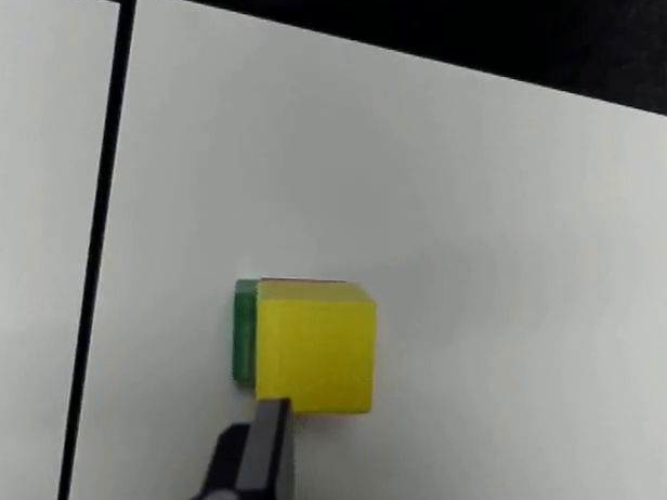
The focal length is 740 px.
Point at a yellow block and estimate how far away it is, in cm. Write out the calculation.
Pixel: (314, 346)
Edge pixels: (256, 345), (373, 349)
Apparent size = √((373 - 256)² + (349 - 345)²) = 117 px
Physical size ≈ 4.9 cm
Depth = focal length × physical size / apparent size = 740 × 4.9 / 117 = 31.0 cm
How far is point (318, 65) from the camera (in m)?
0.429
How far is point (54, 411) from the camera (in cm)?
45.7
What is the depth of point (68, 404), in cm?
45.7
